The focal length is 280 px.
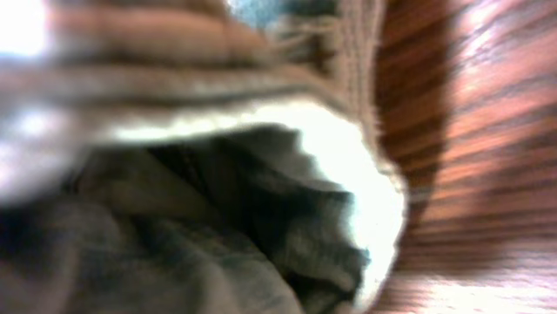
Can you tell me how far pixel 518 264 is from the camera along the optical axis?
2.40 inches

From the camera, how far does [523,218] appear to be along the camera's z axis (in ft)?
0.183

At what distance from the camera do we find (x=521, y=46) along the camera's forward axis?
4.3 centimetres

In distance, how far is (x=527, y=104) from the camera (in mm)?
46

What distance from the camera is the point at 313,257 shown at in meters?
0.086

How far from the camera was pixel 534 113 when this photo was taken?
4.6cm
